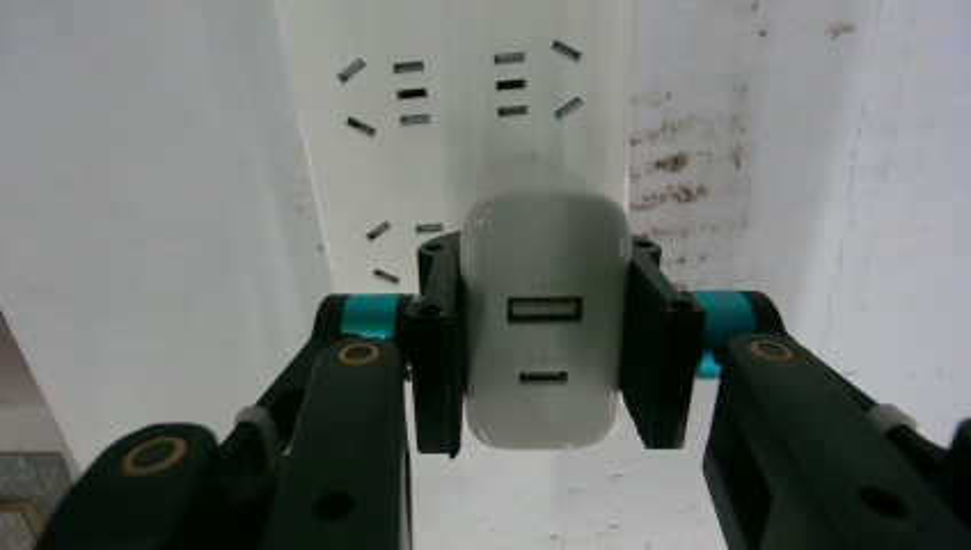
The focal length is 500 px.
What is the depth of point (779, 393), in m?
0.065
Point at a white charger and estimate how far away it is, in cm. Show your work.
Pixel: (543, 234)
Opposite edges: (466, 305), (624, 305)
Span in pixels = 624 - 466 = 158 px
True span: about 3.0 cm
Distance from the camera = focal length * true span / span in pixels = 500 * 3.0 / 158 = 9.5 cm
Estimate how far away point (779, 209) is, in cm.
16.7
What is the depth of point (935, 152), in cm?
16.0
